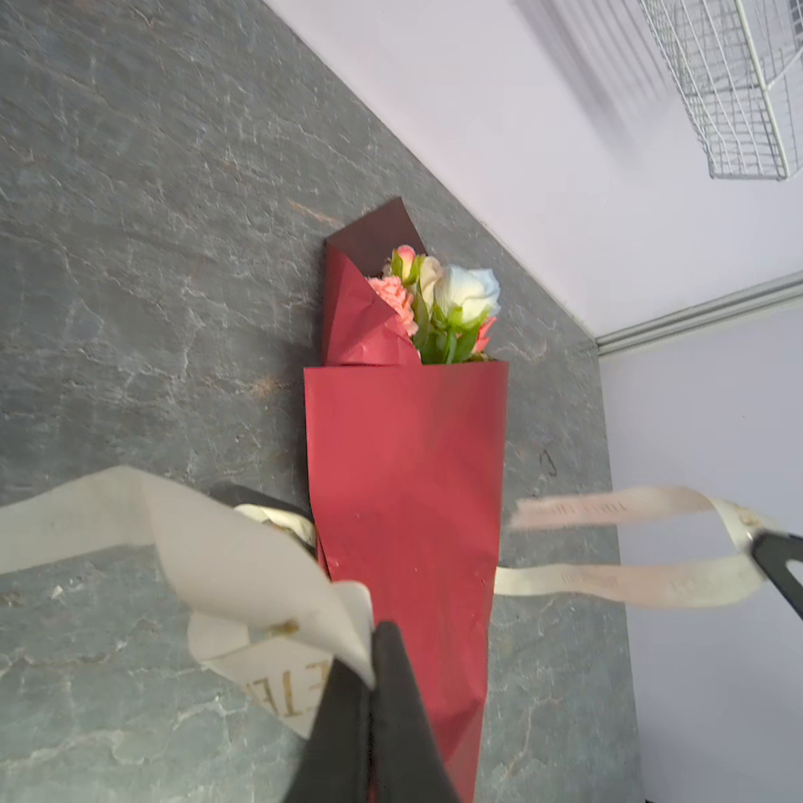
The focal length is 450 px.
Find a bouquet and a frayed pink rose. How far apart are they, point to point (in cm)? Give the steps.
Bouquet: pixel (408, 389), depth ≈ 37.7 cm
Frayed pink rose: pixel (390, 291), depth ≈ 39.2 cm
Difference in the image plane ≈ 8.0 cm
Depth difference = 39.2 - 37.7 = 1.5 cm
Straight-line distance = sqrt(difference in the image plane^2 + depth difference^2) = sqrt(8.0^2 + 1.5^2) = 8.1 cm
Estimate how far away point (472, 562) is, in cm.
41.3
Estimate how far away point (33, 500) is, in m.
0.234
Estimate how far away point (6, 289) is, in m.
0.250
